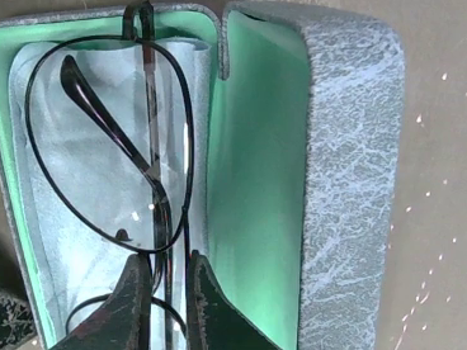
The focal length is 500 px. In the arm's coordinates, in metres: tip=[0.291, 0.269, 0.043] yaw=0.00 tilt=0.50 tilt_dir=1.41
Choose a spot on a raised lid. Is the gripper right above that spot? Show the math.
Raised lid: pixel (352, 168)
Spot straight below the gripper: (171, 248)
Offset right in the image: about 0.030 m
Offset up in the image: about 0.046 m
Image right, in the arm's axes = (cos(yaw), sin(yaw)) = (cos(0.00), sin(0.00)) = (1.000, 0.000)
Image up, in the arm's axes = (-sin(yaw), cos(yaw)) = (0.000, 1.000)
Move = offset right * image right + offset up * image up = 0.030 * (1.000, 0.000) + 0.046 * (0.000, 1.000) = (0.030, 0.046) m
New position = tip + move = (0.291, 0.269) + (0.030, 0.046) = (0.321, 0.315) m
Length of the move = sqrt(0.030^2 + 0.046^2) = 0.055 m
Lined up (within 0.02 m)? 0.055 >= 0.02, so no
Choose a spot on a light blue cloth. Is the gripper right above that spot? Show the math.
Light blue cloth: pixel (42, 225)
Spot straight below the gripper: (171, 248)
Offset right in the image: about -0.040 m
Offset up in the image: about 0.008 m
Image right, in the arm's axes = (cos(yaw), sin(yaw)) = (cos(0.00), sin(0.00)) = (1.000, 0.000)
Image up, in the arm's axes = (-sin(yaw), cos(yaw)) = (0.000, 1.000)
Move = offset right * image right + offset up * image up = -0.040 * (1.000, 0.000) + 0.008 * (0.000, 1.000) = (-0.040, 0.008) m
New position = tip + move = (0.291, 0.269) + (-0.040, 0.008) = (0.251, 0.277) m
Length of the move = sqrt((-0.040)^2 + 0.008^2) = 0.041 m
Lined up (within 0.02 m)? 0.041 >= 0.02, so no
